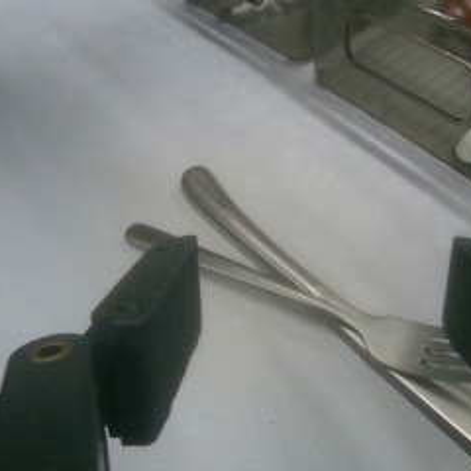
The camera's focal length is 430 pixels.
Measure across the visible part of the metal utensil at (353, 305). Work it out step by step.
Real span ≈ 15.7 cm
Endpoints: (189, 194), (452, 373)
Span in pixels = √((452 − 189)² + (373 − 194)²) = 318 px
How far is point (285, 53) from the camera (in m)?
0.30
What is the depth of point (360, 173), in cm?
24.1
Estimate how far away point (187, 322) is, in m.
0.09
